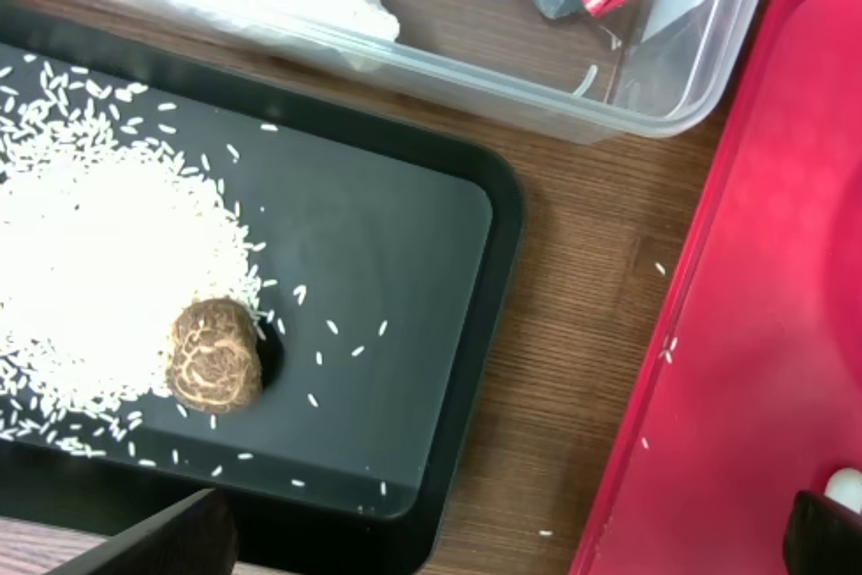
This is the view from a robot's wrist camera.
the red tray at [769, 405] ahead of fingertips along the approach axis: 168 mm
the red tray at [769, 405] sideways correction: Right 129 mm
